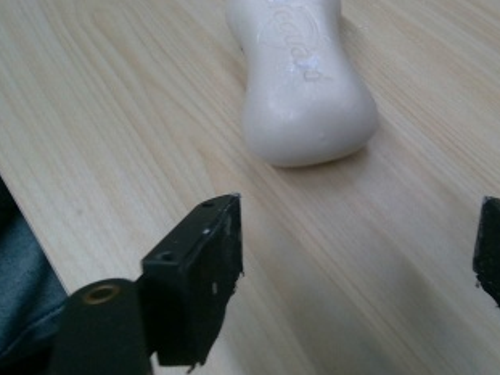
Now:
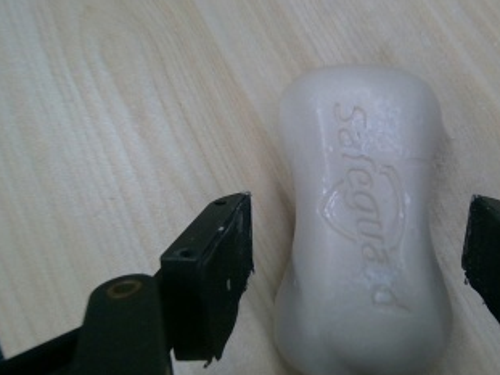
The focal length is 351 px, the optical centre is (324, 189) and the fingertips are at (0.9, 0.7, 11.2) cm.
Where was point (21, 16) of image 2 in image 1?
[31, 8]
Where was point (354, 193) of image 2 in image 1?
[280, 24]
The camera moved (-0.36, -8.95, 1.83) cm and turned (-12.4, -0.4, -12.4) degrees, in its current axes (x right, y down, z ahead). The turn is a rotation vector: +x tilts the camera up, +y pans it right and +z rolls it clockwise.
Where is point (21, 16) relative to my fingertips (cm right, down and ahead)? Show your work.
Match in image 1: (31, 8)
Lens distortion: small
With the camera's turn undone = (31, 8) rotated by (12.4, 0.4, 12.4) degrees = (46, -174)
Parallax in y = -174 − 16 = -190 px
Pixels from centre = -174 − 189 = -363 px
Depth = (focal length × move down − pixels from centre × move ahead) ÷ parallax = (351 × (-8.95) − (-363) × 1.83) ÷ (-190) = (-3141.45 − (-664.29)) ÷ (-190) = -2477.16 ÷ (-190) = 13.0 cm
Right of the camera = (x − centre x) × depth ÷ focal length = (21 − 324) × 13.0 ÷ 351 = -11.2 cm
Down from the camera = (y − centre y) × depth ÷ focal length = (16 − 189) × 13.0 ÷ 351 = -6.4 cm
Offset = (right, down, depth) − fingertips = (-11.2, -6.4, 13.0) − (0.9, 0.7, 11.2) = (-12.1, -7.1, 1.8) cm
Would closing now pinch that exact spot? no
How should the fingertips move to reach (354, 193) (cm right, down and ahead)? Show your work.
Match in image 1: (280, 24)
Lens distortion: small
With the camera's turn undone = (280, 24) rotated by (12.4, 0.4, 12.4) degrees = (327, -87)
Parallax in y = -87 − 193 = -280 px
Pixels from centre = -87 − 189 = -276 px
Depth = (focal length × move down − pixels from centre × move ahead) ÷ parallax = (351 × (-8.95) − (-276) × 1.83) ÷ (-280) = (-3141.45 − (-505.08)) ÷ (-280) = -2636.37 ÷ (-280) = 9.4 cm
Right of the camera = (x − centre x) × depth ÷ focal length = (354 − 324) × 9.4 ÷ 351 = 0.8 cm
Down from the camera = (y − centre y) × depth ÷ focal length = (193 − 189) × 9.4 ÷ 351 = 0.1 cm
Offset = (right, down, depth) − fingertips = (0.8, 0.1, 9.4) − (0.9, 0.7, 11.2) = (-0.1, -0.6, -1.8) cm
Would closing now pinch that exact spot? maybe
